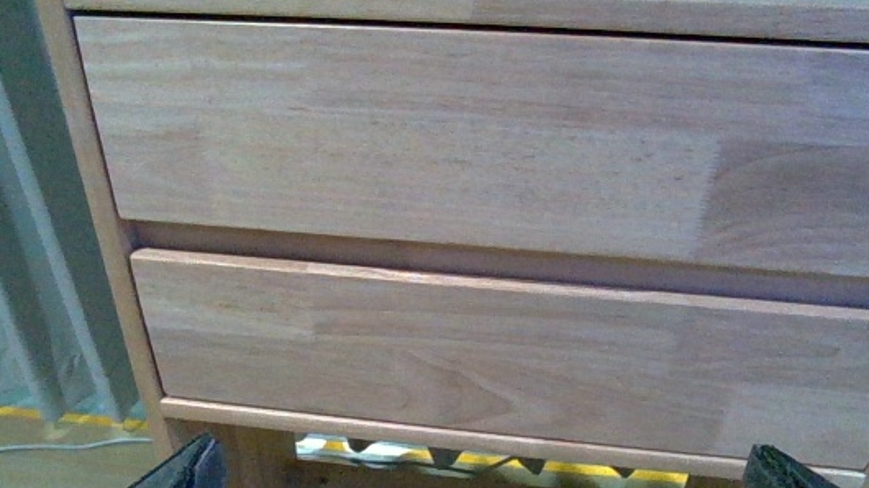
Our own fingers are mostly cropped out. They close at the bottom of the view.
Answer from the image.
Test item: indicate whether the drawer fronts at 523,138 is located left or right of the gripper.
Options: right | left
right
